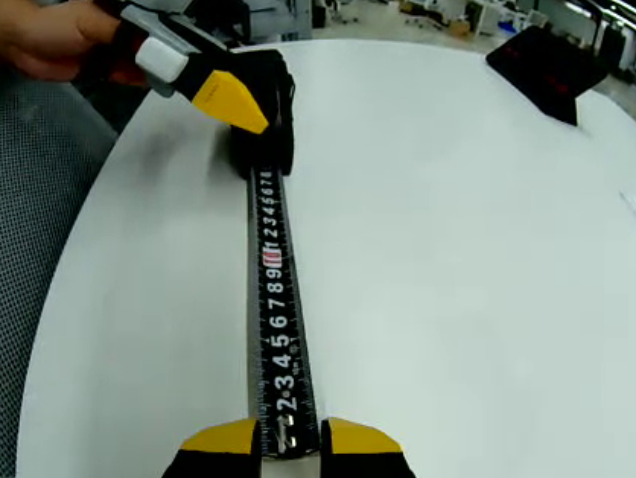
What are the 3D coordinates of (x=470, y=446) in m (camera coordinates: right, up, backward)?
(0.075, -0.096, -0.117)

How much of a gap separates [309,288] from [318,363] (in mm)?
44

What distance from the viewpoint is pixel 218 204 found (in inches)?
8.90

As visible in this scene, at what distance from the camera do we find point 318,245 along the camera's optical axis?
0.198m

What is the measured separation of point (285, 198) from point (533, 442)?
0.212 meters

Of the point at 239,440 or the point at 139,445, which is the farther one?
the point at 139,445

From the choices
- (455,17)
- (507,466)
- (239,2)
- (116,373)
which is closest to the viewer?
(507,466)

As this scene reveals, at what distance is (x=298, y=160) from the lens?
260 millimetres

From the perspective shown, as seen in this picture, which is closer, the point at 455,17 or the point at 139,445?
the point at 139,445

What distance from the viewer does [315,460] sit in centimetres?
11.7

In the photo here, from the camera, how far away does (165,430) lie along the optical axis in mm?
122

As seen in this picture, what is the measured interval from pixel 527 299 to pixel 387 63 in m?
0.400

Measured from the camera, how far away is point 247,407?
0.132 meters

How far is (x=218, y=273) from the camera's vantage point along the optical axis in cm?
18.5

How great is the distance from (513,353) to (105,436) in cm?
22.1

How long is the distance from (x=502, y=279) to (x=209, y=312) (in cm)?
17.6

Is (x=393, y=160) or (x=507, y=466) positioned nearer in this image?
(x=507, y=466)

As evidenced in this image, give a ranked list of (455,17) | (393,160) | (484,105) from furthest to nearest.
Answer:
(455,17)
(484,105)
(393,160)

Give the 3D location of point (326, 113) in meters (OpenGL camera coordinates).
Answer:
(0.010, 0.129, -0.314)

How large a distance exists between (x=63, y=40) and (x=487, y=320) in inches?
13.30

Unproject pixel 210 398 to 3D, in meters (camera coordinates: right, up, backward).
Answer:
(-0.050, -0.076, -0.135)

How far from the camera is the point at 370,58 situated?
0.442 meters

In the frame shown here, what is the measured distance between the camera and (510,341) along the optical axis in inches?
5.89
